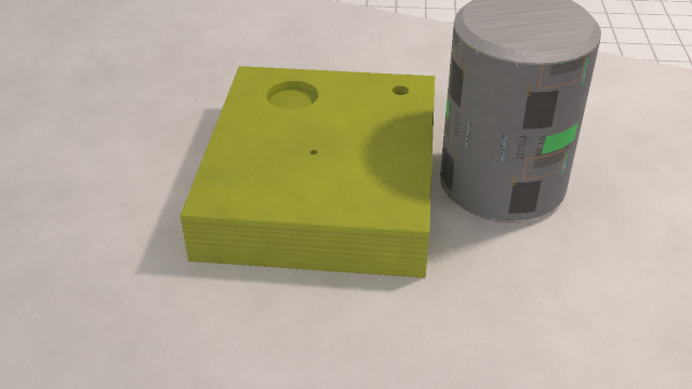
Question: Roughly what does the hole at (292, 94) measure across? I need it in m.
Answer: 0.03

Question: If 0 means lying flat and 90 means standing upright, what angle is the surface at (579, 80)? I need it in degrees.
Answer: 90

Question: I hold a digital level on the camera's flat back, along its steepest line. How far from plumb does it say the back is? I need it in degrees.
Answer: 40

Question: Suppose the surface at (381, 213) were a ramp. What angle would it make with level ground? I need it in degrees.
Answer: 0

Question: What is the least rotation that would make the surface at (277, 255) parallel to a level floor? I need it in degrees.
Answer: 90

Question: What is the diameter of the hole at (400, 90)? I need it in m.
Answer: 0.01

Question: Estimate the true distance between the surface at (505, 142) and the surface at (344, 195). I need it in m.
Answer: 0.09

